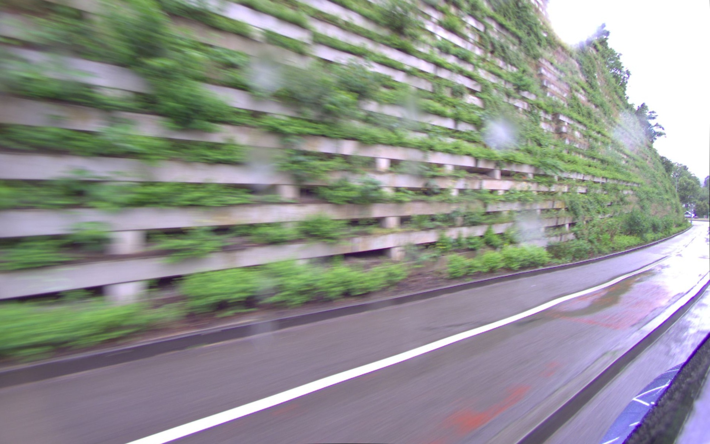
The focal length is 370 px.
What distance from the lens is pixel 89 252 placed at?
4300mm

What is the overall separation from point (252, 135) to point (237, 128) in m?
0.25

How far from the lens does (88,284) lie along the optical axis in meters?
4.11

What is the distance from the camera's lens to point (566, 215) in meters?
13.4

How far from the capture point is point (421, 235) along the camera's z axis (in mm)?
7910

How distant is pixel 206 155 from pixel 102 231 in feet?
5.98

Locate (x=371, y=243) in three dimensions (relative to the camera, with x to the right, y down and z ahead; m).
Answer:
(0.40, 0.47, 6.93)

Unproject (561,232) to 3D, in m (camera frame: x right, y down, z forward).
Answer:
(7.53, 0.52, 13.09)

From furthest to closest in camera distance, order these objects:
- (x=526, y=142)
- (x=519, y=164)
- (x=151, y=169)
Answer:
(x=526, y=142) → (x=519, y=164) → (x=151, y=169)

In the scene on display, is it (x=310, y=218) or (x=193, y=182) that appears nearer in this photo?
(x=193, y=182)

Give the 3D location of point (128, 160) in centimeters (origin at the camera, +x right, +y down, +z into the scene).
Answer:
(-275, -68, 455)

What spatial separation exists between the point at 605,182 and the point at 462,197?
14.3 metres

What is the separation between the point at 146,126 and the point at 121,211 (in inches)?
45.4

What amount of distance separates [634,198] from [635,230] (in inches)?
256

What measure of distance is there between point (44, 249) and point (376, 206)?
502 centimetres

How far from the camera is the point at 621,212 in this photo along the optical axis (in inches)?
819

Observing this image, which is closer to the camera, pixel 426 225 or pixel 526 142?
pixel 426 225

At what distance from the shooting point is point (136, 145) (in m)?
4.21

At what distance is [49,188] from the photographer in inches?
166

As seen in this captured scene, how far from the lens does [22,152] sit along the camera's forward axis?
3909 mm

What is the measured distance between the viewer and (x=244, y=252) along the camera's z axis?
207 inches

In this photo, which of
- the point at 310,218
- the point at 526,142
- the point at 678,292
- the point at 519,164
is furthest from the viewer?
the point at 526,142
